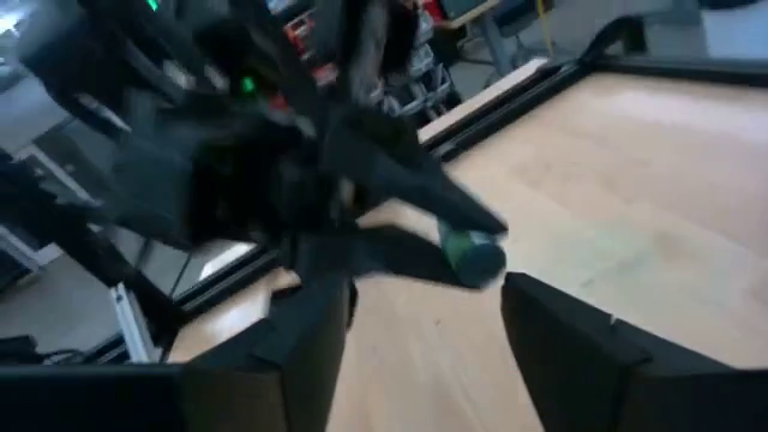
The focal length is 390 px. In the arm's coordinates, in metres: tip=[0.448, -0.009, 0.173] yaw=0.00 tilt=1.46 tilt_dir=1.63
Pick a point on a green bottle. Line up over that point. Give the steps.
Green bottle: at (472, 255)
Spot straight below the gripper: below the picture
Gap right in the picture: about 0.013 m
Gap up in the picture: about 0.030 m
Picture right, in the arm's axes = (cos(yaw), sin(yaw)) = (cos(0.00), sin(0.00)) = (1.000, 0.000)
Picture up, in the arm's axes = (-sin(yaw), cos(yaw)) = (0.000, 1.000)
Move = gap right * picture right + gap up * picture up = 0.013 * (1.000, 0.000) + 0.030 * (0.000, 1.000) = (0.013, 0.030) m
Target = tip + move = (0.448, -0.009) + (0.013, 0.030) = (0.461, 0.021) m
Distance to move = sqrt(0.013^2 + 0.030^2) = 0.033 m
Already lined up (within 0.02 m)? 0.033 >= 0.02, so no
